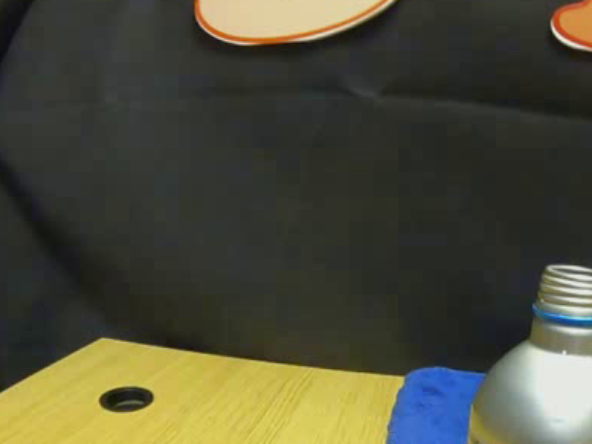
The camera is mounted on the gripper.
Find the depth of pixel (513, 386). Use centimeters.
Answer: 11.7 cm
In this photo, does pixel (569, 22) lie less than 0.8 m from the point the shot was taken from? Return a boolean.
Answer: true
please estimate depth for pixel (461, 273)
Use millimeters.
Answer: 403 mm
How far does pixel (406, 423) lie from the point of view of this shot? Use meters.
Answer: 0.287 m
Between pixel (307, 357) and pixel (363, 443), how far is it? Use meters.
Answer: 0.158 m
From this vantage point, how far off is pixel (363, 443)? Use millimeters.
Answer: 305 mm
